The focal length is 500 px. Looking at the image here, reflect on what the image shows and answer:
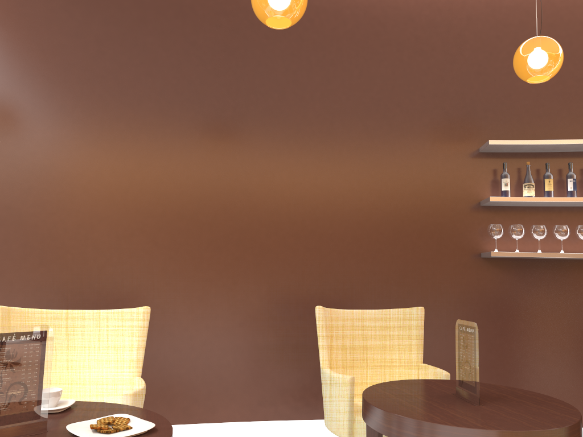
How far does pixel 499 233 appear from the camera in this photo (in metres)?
3.91

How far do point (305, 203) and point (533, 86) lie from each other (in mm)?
2136

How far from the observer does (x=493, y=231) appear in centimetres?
391

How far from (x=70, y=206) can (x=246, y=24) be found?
6.47ft

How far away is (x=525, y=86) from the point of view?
13.7ft

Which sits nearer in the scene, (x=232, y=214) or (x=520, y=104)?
(x=232, y=214)

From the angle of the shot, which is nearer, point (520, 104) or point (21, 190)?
point (21, 190)

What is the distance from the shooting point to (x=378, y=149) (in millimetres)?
4151

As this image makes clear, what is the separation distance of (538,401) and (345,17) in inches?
130

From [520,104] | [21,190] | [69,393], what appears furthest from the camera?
[520,104]

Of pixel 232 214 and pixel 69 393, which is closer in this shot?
pixel 69 393

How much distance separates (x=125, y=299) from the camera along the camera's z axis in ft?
11.9

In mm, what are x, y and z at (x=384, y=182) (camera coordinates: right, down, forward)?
(756, -295, 4124)

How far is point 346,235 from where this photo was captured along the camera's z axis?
13.3 ft

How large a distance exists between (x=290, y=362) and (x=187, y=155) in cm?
177

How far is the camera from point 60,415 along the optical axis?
1.79m

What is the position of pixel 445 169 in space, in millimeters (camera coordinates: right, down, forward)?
(1267, -405, 4155)

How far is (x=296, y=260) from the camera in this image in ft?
13.0

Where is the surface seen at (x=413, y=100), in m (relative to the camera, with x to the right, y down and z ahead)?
(1.01, -0.98, 4.21)

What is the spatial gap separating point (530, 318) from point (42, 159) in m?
3.85

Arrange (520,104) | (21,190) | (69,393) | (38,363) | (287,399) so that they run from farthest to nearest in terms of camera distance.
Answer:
(520,104), (287,399), (21,190), (69,393), (38,363)

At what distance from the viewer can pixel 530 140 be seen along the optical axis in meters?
3.89

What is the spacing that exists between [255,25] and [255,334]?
8.08ft
